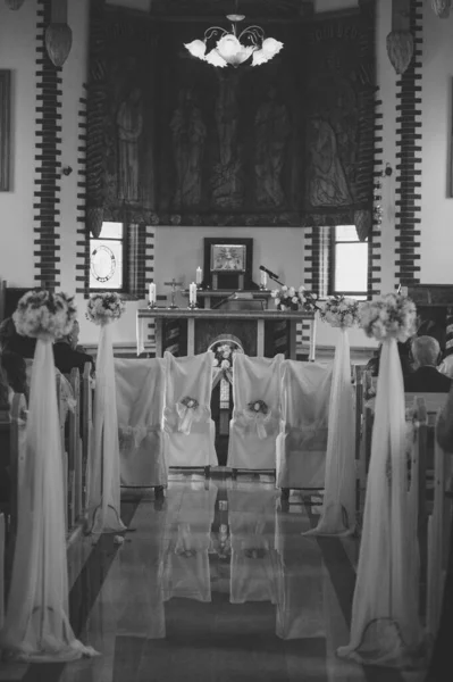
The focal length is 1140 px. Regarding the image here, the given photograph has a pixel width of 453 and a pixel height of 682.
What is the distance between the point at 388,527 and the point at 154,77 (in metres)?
12.0

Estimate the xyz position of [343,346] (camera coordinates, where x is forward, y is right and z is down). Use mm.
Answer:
(8250, 845, 37)

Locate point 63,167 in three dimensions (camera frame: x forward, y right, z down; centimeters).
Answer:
(1520, -218, -230)

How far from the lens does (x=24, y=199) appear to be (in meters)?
15.1

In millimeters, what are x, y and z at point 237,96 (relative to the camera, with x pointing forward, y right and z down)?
(16375, 163, -3508)

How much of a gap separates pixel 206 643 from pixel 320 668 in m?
0.62

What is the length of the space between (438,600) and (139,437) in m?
4.36

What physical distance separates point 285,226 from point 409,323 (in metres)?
10.9

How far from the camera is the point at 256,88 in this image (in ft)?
53.8

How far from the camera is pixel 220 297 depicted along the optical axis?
15.6 meters

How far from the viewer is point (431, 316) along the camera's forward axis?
1436 centimetres

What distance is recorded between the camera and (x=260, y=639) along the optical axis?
5.59 metres

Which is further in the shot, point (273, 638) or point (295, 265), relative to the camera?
point (295, 265)

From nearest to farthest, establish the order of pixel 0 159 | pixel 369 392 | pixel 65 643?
pixel 65 643, pixel 369 392, pixel 0 159

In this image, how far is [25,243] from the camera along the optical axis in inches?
594

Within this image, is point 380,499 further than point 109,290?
No

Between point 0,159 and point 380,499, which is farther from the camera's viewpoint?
point 0,159

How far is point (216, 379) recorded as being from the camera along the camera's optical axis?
39.5 feet

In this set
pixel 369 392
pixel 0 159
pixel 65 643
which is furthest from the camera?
pixel 0 159

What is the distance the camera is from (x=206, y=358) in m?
9.91

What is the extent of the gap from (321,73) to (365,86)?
0.85m

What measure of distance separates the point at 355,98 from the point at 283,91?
3.78ft

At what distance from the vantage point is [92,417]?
902 centimetres
